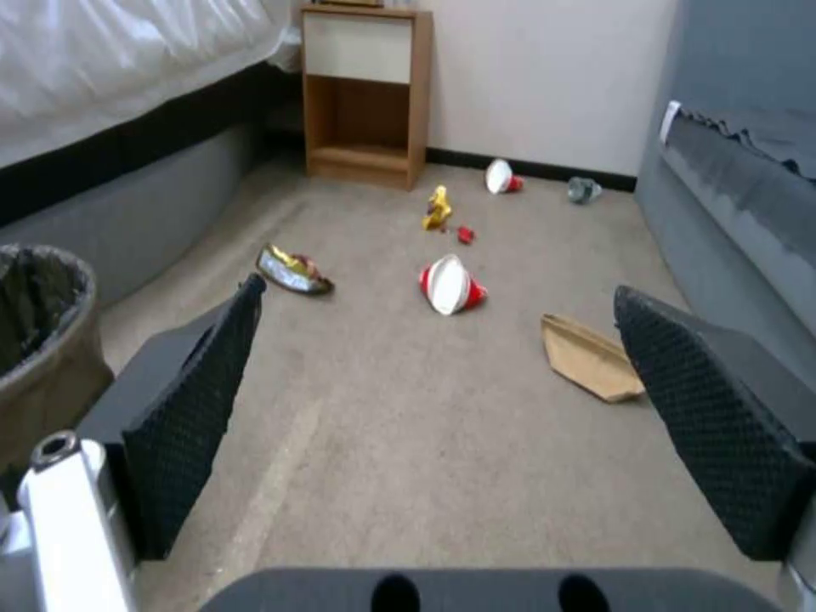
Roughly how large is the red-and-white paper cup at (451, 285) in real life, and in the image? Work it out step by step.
True size ~ 9.7 cm
Opposite edges: (429, 300), (469, 274)
Size in pixels = sqrt((469 - 429)**2 + (300 - 274)**2) = 48 px
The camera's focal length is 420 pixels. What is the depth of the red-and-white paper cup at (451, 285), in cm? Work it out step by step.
Depth = focal length * true size / size in pixels = 420 * 9.7 / 48 = 84.9 cm
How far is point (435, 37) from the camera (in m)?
1.50
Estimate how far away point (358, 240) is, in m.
1.13
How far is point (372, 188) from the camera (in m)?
1.44
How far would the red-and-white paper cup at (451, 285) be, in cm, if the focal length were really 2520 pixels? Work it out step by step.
Depth = focal length * true size / size in pixels = 2520 * 9.7 / 48 = 509.2 cm
